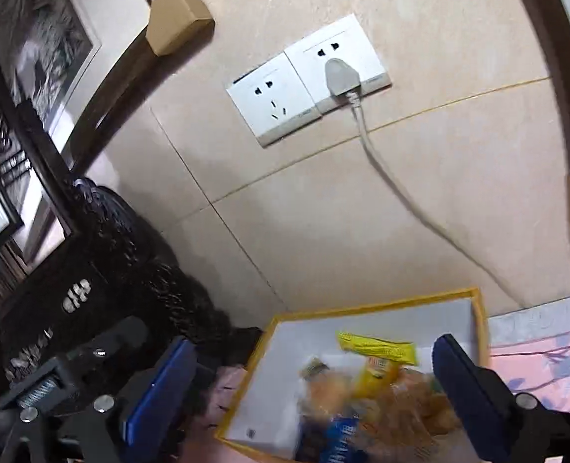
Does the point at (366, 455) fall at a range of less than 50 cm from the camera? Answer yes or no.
Yes.

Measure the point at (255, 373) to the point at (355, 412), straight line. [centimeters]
15.9 cm.

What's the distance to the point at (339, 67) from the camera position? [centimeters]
26.6 cm.

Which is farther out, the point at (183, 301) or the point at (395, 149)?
The point at (183, 301).

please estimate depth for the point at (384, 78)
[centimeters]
27.1 cm.

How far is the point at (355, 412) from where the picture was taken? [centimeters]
35.7 cm.

